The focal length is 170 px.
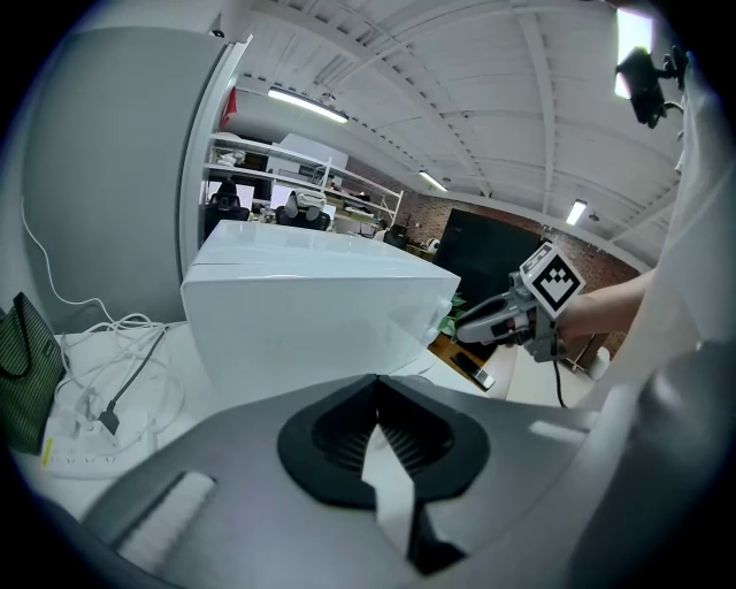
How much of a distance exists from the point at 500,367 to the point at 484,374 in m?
0.14

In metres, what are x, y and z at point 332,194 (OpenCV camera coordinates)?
(-0.689, -1.809, 2.943)

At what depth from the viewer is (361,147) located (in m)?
3.21

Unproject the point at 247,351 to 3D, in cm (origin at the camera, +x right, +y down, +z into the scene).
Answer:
(-11.1, 5.4, 13.4)

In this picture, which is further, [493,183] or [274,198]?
[493,183]

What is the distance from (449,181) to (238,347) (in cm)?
540.3

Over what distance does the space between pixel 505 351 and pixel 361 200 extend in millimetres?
3537

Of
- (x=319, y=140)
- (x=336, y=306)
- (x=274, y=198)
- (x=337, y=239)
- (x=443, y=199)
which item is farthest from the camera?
(x=443, y=199)

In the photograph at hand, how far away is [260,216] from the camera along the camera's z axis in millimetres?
2028

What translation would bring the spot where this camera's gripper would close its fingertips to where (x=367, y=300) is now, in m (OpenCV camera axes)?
(-0.011, -0.043, 0.095)

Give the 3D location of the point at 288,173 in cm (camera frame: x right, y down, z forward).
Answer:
(-188.1, -274.0, 331.4)

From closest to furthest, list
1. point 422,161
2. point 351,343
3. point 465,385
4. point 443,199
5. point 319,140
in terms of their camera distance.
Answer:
1. point 351,343
2. point 465,385
3. point 319,140
4. point 422,161
5. point 443,199

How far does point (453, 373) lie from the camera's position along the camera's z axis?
1.458ft

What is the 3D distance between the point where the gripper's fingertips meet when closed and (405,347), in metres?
0.26

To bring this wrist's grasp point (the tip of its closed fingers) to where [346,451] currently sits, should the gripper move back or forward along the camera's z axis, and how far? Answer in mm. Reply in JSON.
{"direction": "back", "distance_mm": 38}

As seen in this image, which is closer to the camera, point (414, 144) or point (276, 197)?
point (276, 197)

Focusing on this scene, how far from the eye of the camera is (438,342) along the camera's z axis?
2.037 feet

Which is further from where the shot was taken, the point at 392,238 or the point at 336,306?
the point at 392,238

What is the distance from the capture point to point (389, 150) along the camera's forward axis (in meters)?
3.24

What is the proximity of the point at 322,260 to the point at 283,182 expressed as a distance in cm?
322.8

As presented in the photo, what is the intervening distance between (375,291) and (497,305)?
0.21m

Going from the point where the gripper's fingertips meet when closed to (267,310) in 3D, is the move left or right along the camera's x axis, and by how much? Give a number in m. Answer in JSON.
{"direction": "left", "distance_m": 0.093}

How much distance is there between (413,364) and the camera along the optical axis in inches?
17.57

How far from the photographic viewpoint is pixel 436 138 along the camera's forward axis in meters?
2.39

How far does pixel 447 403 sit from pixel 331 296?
0.13 metres

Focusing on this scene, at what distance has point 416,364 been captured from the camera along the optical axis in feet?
1.48

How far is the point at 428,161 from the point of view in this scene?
3393 millimetres
